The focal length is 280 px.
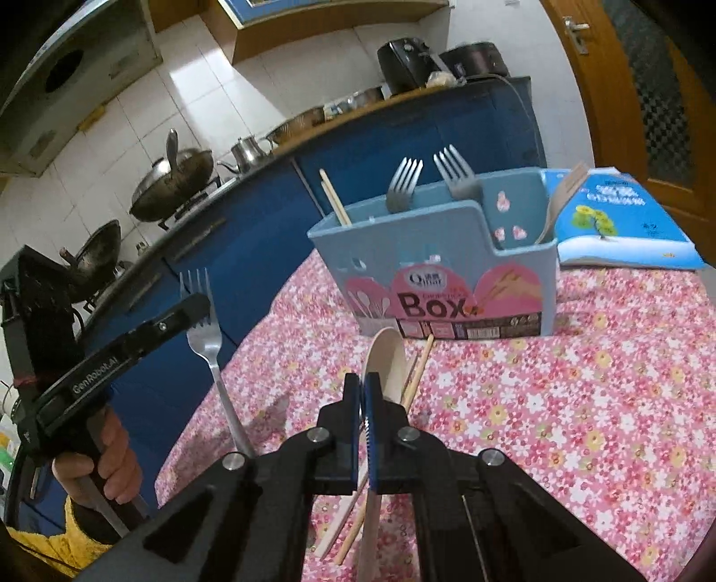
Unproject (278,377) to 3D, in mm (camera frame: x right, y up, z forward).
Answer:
(-86, -71, 281)

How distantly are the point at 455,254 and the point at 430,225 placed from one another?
2.5cm

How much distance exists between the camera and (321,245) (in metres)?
0.222

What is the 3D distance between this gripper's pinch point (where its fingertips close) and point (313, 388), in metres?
0.130

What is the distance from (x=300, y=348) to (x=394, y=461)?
0.241 meters

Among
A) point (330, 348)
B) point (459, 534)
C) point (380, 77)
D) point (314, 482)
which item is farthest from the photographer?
point (380, 77)

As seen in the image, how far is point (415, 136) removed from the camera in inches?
27.02

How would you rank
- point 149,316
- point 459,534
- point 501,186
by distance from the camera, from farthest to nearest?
point 149,316
point 501,186
point 459,534

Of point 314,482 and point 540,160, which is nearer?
point 314,482

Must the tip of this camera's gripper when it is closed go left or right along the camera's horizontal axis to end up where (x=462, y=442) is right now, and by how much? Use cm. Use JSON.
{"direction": "right", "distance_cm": 6.4}

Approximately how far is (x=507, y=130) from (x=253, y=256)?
3.612 feet

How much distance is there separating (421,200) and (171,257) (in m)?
0.566

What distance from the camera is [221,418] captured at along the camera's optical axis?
10.66 inches

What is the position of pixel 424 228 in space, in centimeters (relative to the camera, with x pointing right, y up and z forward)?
(4.1, 5.2, 16.4)

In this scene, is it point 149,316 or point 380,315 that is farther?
point 149,316

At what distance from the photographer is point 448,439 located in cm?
15.7

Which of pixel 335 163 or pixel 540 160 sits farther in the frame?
pixel 540 160

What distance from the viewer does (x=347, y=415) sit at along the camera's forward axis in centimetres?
9.3

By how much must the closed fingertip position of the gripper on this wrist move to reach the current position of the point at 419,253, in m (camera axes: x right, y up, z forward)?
(0.040, 0.075, 0.049)

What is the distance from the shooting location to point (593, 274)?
0.604 ft

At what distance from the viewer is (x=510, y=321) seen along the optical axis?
0.601 ft

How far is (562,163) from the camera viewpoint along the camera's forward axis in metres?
0.965

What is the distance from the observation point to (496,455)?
65 mm

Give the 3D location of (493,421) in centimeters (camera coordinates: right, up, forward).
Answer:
(8.6, -7.0, 15.1)

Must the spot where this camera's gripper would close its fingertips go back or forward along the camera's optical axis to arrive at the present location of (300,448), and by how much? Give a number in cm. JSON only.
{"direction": "back", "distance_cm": 5.8}

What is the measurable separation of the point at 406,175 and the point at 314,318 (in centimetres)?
22.1

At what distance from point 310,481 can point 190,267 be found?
0.628 metres
